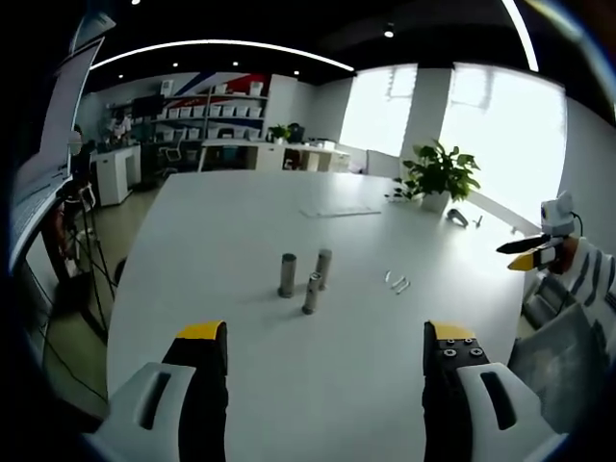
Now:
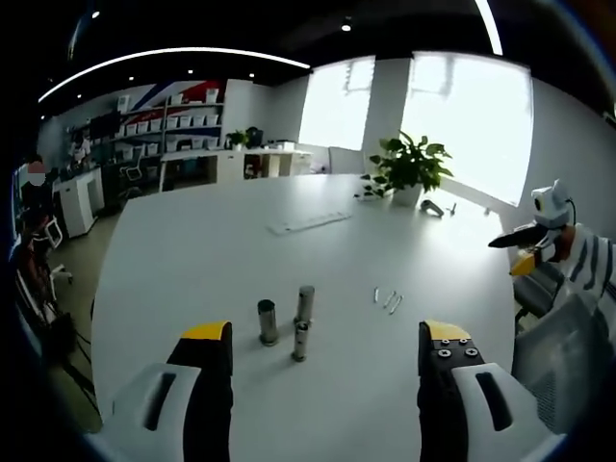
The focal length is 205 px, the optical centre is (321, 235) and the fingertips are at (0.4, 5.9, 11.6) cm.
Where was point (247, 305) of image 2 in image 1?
[270, 268]
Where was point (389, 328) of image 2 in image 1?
[393, 305]
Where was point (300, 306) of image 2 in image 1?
[319, 264]
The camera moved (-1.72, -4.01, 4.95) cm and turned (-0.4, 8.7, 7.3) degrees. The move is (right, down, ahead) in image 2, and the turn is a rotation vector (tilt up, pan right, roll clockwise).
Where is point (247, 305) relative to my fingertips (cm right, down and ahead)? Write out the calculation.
Match in image 1: (270, 268)
Lens distortion: too large to triangulate
Depth by eye ≈ 27.7 cm
Right of the camera ≈ -11.0 cm
Down from the camera ≈ 10.3 cm
Offset = (right, down, depth) - fingertips = (-11.0, 10.3, 27.7) - (0.4, 5.9, 11.6) = (-11.4, 4.4, 16.1) cm
Would the fingertips close on that exact spot? no
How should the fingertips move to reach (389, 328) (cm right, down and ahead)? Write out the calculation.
Match in image 1: (393, 305)
Lens distortion: too large to triangulate
Depth by eye ≈ 27.0 cm
Right of the camera ≈ 10.0 cm
Down from the camera ≈ 13.7 cm
Offset = (right, down, depth) - fingertips = (10.0, 13.7, 27.0) - (0.4, 5.9, 11.6) = (9.6, 7.8, 15.4) cm
Would the fingertips close on that exact spot? no
